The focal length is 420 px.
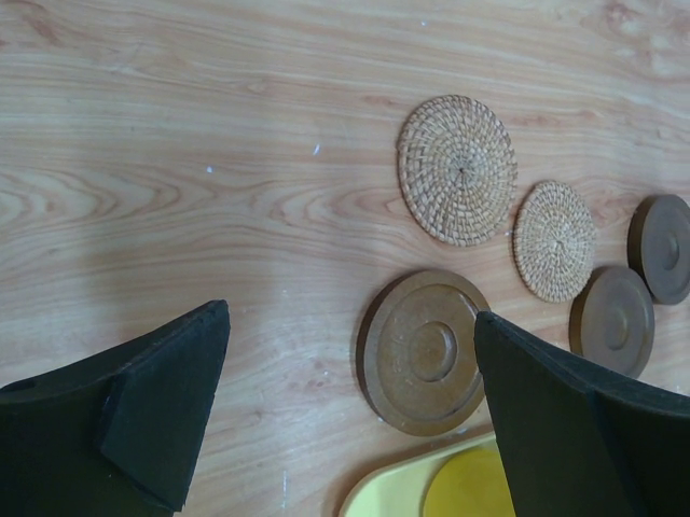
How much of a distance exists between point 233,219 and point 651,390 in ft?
0.65

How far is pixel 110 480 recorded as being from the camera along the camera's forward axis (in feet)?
0.26

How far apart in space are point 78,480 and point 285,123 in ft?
0.69

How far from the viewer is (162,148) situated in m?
0.21

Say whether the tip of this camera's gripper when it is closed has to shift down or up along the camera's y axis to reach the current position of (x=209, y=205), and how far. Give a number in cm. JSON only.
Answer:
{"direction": "up", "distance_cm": 4.9}

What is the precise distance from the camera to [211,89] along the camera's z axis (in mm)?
225

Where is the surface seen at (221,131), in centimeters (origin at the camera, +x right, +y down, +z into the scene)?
(-7.1, -7.1, 22.8)

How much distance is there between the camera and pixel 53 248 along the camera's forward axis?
0.19 metres

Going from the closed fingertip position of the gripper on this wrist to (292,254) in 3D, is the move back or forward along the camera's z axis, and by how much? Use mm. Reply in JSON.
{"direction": "forward", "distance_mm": 95}

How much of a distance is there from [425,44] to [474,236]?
0.14m

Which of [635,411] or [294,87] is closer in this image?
[635,411]

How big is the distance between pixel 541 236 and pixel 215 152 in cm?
25.0

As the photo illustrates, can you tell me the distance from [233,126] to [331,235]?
0.08 meters

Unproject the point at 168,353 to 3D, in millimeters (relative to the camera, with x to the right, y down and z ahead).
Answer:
(-44, 22, 101)

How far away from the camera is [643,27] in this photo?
0.41m

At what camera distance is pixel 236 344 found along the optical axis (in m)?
0.23

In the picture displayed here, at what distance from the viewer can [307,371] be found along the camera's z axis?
0.815 ft

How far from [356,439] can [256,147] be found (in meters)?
0.19

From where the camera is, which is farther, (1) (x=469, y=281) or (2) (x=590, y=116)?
(2) (x=590, y=116)

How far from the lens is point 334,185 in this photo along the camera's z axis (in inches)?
10.12

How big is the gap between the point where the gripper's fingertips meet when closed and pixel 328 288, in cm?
10.6

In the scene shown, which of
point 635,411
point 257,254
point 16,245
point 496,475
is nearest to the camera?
point 635,411

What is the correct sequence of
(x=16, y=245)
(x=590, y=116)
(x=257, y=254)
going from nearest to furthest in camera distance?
(x=16, y=245), (x=257, y=254), (x=590, y=116)

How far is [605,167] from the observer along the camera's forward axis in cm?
38.0

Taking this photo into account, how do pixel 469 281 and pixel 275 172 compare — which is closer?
pixel 275 172

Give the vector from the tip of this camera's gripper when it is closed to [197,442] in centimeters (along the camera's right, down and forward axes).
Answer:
(-4.4, 3.4, -2.8)

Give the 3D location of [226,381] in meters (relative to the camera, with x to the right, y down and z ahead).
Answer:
(-0.068, 0.065, 0.227)
